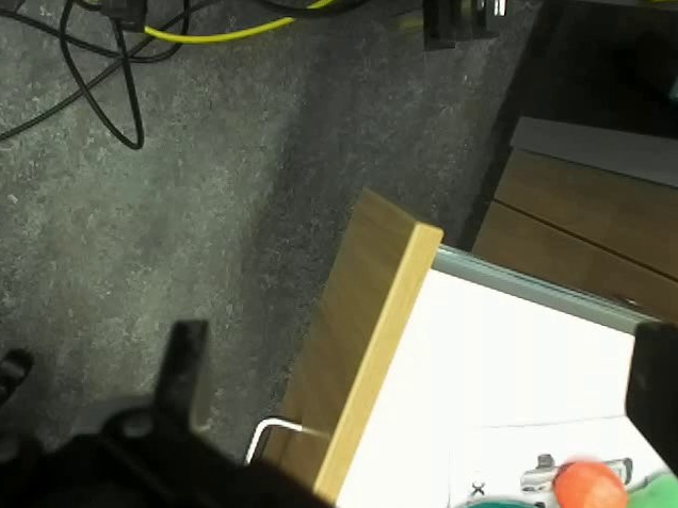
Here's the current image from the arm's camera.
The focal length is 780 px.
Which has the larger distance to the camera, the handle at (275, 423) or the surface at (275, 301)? The surface at (275, 301) sits farther back.
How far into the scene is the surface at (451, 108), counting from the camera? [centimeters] 131.4 cm or so.
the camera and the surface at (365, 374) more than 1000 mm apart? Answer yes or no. no
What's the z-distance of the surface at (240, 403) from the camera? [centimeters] Depth: 135.4 cm.
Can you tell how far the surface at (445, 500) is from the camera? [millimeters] Depth: 646 mm.
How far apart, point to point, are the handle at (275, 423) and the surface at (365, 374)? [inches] Around 4.2 in.
